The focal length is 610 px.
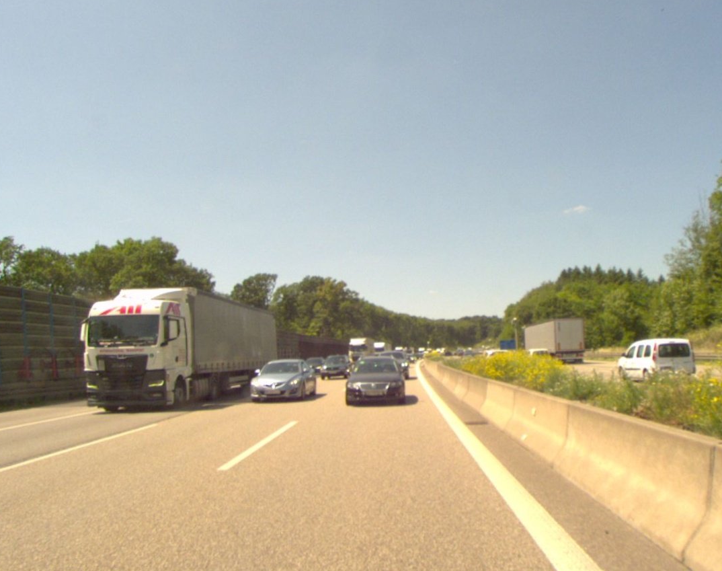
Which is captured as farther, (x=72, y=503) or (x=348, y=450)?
(x=348, y=450)

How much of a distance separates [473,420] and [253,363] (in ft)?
55.3

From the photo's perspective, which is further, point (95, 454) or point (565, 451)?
point (95, 454)

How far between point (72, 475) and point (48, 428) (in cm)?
769

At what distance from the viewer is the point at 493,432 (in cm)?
1158

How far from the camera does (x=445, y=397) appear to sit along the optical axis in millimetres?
21003

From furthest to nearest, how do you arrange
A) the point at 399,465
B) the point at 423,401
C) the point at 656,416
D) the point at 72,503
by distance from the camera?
the point at 423,401
the point at 399,465
the point at 72,503
the point at 656,416

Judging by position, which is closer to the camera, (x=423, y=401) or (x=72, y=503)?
(x=72, y=503)

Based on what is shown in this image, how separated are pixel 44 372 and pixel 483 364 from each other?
20113 millimetres

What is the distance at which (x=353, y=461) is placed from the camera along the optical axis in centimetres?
922

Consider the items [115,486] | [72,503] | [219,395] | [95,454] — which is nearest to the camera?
[72,503]

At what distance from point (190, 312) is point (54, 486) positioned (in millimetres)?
12842

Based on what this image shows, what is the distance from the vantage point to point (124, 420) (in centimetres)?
1722

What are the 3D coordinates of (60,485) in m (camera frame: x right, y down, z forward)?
(-4.08, 2.76, 8.32)

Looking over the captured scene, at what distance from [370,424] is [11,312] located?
18786mm

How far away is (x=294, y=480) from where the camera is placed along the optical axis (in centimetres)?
795

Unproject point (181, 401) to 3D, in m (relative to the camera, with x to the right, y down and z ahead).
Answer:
(-5.70, 3.79, 19.69)

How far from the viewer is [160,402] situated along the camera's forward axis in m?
18.5

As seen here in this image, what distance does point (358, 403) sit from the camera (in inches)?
694

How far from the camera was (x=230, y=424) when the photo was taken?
592 inches

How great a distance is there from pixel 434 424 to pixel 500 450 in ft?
12.9

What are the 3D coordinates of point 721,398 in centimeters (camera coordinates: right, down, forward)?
(283, 89, 457)

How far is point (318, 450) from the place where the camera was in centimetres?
1040
